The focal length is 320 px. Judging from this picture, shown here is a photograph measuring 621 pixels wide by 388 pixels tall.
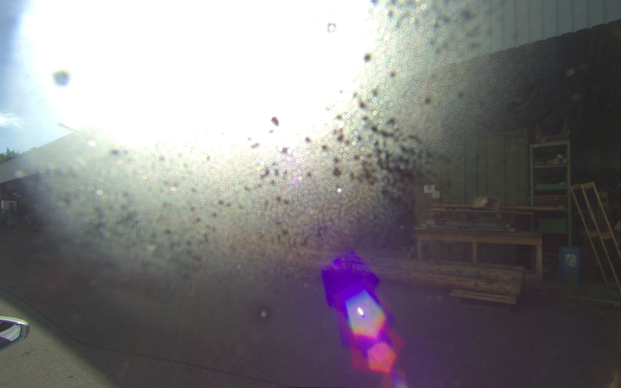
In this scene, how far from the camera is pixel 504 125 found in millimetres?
13546

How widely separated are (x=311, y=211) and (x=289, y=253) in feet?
4.67

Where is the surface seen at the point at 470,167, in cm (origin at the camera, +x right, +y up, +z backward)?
(369, 73, -733)

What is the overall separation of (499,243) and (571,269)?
1.10 meters

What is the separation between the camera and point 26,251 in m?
10.4

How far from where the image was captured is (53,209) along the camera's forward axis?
69.4 feet

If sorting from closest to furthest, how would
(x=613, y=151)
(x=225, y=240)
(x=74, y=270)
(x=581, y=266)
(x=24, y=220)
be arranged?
(x=581, y=266), (x=74, y=270), (x=225, y=240), (x=613, y=151), (x=24, y=220)

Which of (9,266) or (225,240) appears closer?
(9,266)

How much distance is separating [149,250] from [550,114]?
49.7ft

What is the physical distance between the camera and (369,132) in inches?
610

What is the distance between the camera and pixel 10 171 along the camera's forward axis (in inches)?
1155

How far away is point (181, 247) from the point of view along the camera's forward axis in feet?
36.5

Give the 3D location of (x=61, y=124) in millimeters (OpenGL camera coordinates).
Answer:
(-12088, 3504, -15410)

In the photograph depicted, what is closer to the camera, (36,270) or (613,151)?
(36,270)

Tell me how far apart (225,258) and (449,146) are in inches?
254

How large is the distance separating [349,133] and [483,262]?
8.48 meters

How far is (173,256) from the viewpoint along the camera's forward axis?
9.37m

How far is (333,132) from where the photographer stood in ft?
51.9

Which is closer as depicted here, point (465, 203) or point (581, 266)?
point (581, 266)

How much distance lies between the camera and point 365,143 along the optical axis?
1532 cm

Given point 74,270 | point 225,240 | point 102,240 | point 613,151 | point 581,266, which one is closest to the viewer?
point 581,266

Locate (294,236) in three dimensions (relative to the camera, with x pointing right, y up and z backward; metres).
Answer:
(-0.56, -1.23, -11.04)

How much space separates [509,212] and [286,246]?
657cm
